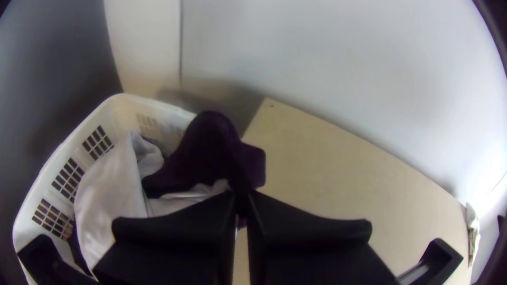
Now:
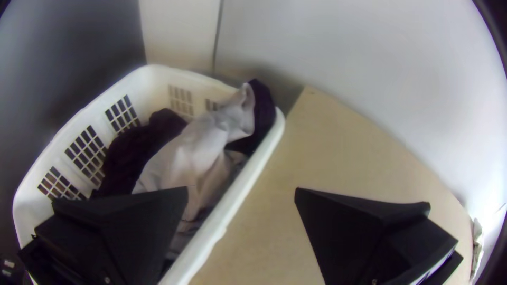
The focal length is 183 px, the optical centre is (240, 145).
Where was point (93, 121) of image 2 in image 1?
[73, 154]
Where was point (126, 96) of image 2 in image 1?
[99, 127]
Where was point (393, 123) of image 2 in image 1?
[363, 122]
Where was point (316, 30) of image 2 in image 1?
[273, 41]
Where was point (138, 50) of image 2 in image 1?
[111, 74]
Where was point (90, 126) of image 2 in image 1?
[70, 159]
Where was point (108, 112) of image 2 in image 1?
[84, 143]
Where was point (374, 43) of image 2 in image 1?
[334, 46]
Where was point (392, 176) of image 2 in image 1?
[359, 179]
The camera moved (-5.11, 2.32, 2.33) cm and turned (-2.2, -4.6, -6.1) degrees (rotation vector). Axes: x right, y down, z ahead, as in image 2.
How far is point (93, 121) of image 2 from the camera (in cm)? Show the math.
Same point in image 1: (73, 154)
Lens distortion: too large to triangulate
Estimated depth: about 33.8 cm
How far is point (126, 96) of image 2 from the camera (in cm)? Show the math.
Same point in image 1: (99, 127)
Lens distortion: too large to triangulate
Estimated depth: about 40.3 cm
